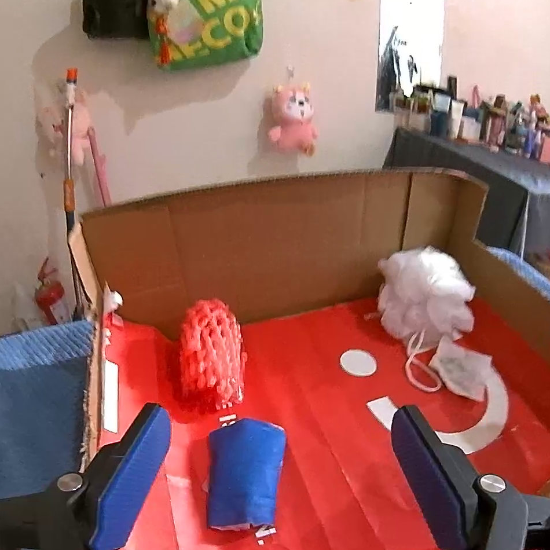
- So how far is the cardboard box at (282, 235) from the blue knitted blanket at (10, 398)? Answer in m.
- That's roughly 0.286 m.
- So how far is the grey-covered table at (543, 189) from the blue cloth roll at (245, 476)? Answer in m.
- That's roughly 0.995 m.
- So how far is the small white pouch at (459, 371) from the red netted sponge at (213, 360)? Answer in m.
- That's roughly 0.201 m.
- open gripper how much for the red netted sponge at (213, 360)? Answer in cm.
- Best guess: 5.2 cm.
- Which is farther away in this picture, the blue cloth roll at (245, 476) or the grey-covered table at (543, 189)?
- The grey-covered table, it's more distant.
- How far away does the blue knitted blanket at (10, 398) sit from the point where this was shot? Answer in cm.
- 25.2 cm, roughly.
